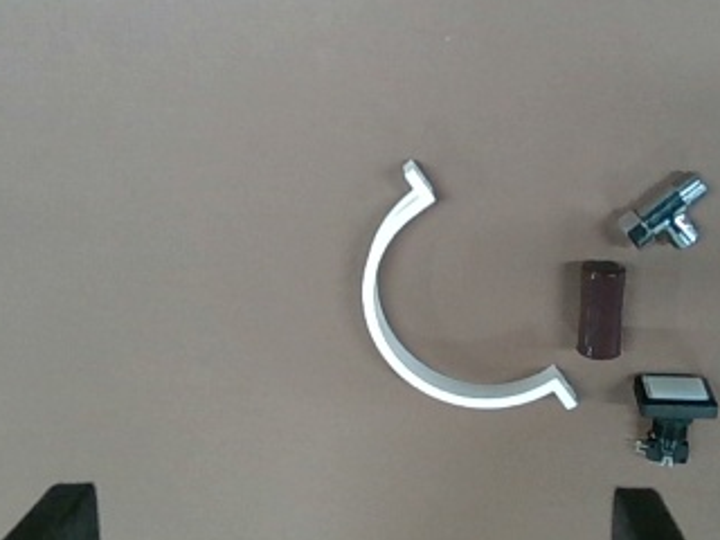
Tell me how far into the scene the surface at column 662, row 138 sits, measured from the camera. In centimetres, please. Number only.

55.1

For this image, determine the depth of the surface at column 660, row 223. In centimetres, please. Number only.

55.0

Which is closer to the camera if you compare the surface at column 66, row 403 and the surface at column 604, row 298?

surface at column 604, row 298

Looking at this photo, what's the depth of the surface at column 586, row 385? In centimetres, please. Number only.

61.1

